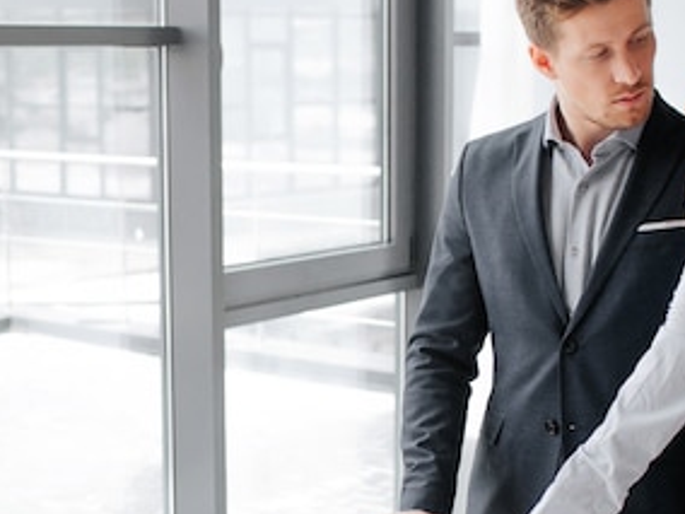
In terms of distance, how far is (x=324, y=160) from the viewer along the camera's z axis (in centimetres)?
381

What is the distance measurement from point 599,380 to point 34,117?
131 cm

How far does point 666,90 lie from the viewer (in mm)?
4147

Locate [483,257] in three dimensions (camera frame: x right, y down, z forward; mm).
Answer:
(233, 0, 2528)

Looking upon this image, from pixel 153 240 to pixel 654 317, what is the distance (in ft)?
4.41

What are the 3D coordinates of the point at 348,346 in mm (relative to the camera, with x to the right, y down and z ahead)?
(16, 234, 4005)

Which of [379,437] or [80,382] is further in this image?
[379,437]

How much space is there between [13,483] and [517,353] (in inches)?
45.7

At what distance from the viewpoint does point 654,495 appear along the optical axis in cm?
236

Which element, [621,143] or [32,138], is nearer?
[621,143]

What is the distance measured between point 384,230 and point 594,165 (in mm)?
1631

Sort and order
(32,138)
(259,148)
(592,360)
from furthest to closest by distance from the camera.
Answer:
1. (259,148)
2. (32,138)
3. (592,360)

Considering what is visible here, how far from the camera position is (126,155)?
10.7ft

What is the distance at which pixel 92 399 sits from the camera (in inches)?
128

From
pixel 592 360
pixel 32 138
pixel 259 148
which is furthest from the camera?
pixel 259 148

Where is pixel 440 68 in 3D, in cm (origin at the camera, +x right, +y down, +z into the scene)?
(26, -49, 402)

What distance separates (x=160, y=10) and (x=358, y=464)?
4.58 feet

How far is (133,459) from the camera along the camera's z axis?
3.35m

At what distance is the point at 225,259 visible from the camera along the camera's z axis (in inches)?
138

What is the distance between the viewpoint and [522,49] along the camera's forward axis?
4.19 meters

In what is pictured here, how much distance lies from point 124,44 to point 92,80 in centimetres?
10

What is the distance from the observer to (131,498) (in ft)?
11.0

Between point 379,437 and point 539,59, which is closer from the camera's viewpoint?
point 539,59
